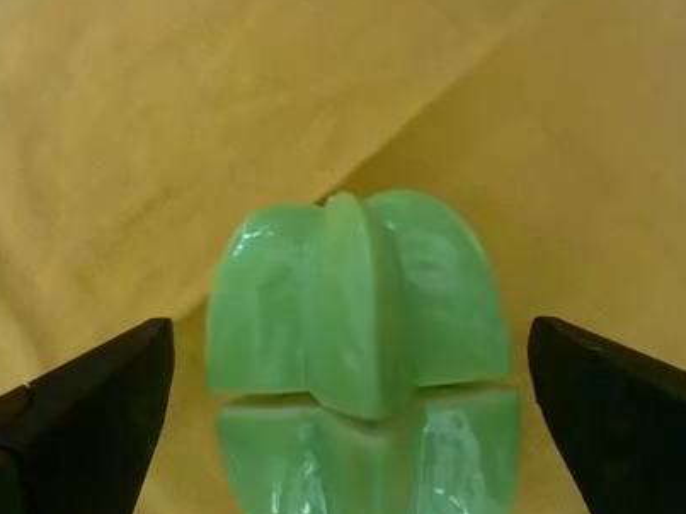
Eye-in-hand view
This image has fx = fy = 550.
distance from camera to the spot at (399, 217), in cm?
roughly 9.1 cm

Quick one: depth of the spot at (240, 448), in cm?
roughly 9.0 cm

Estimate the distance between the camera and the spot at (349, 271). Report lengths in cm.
roughly 8.5 cm

